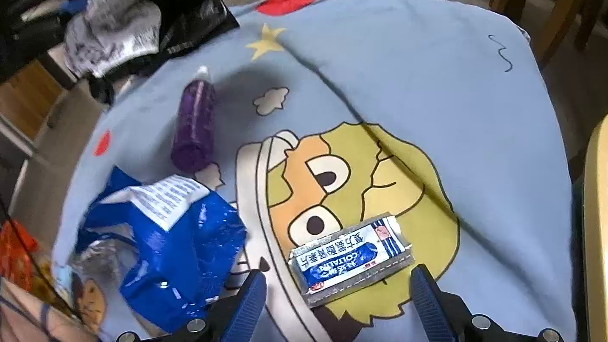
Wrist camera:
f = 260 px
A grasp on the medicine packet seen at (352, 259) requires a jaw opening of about 3 centimetres.
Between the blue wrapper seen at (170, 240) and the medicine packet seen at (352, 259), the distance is 8 centimetres.
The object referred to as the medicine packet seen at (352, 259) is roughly 6 centimetres long.
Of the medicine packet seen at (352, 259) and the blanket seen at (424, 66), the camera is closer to the medicine packet.
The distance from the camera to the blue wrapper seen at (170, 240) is 9 centimetres.
